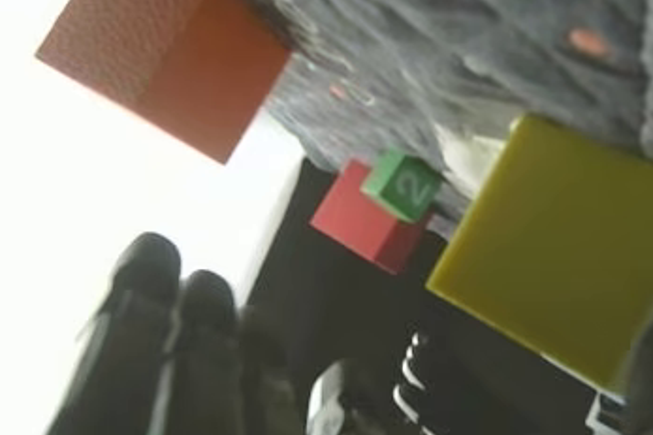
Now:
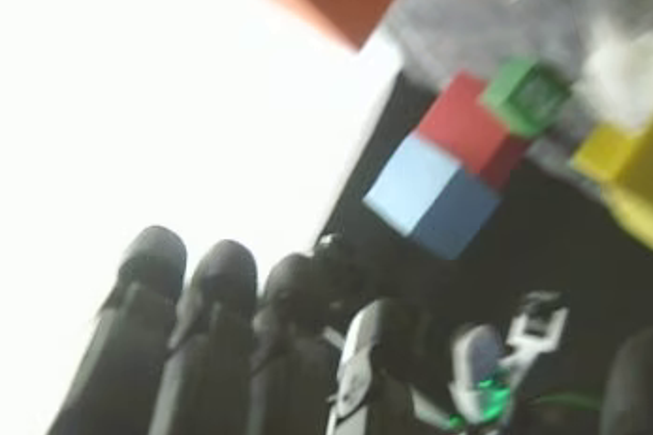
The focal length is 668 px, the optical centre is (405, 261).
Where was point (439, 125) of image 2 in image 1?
[335, 211]
